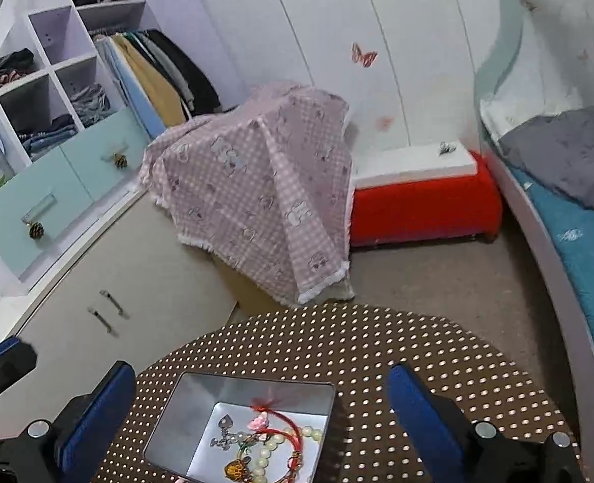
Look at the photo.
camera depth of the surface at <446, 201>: 48.4 inches
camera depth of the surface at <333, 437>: 7.2 inches
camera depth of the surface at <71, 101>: 32.8 inches
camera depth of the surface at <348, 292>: 49.4 inches
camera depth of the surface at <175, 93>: 44.9 inches
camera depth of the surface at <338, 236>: 45.7 inches
